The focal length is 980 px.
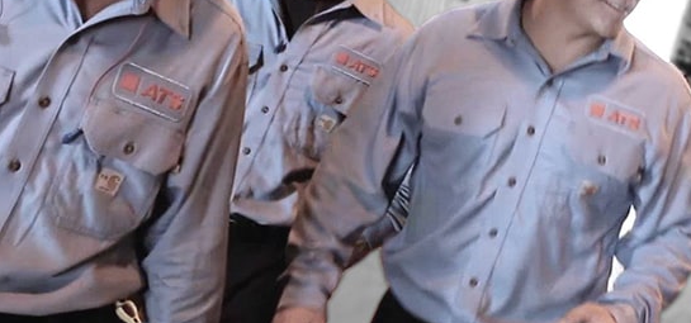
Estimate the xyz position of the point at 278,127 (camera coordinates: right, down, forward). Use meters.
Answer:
(-0.21, -0.11, 3.09)

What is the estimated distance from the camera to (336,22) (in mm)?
3171

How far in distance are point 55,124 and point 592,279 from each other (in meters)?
1.28

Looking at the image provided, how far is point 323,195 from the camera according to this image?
2.51 m

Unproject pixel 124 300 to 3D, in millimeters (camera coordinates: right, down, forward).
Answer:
(-457, 290, 2125)

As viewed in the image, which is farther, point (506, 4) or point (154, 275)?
point (506, 4)

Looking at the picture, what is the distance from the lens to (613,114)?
2.34 meters

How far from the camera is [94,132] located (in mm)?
1918

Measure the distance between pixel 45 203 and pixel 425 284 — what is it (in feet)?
3.05

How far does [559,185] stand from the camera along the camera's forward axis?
91.2 inches

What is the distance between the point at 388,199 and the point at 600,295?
602 millimetres

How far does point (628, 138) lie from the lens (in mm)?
2328

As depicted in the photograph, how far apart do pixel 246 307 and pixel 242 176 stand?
1.30 feet

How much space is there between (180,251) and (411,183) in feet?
2.32

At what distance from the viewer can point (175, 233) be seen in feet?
6.82

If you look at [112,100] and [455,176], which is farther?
[455,176]

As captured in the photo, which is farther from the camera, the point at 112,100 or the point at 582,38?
the point at 582,38

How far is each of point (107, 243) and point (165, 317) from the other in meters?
0.23

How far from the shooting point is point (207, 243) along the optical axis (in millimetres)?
2112

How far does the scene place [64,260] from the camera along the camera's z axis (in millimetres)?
1942

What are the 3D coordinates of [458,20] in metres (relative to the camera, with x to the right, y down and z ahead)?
(0.29, -0.36, 2.52)
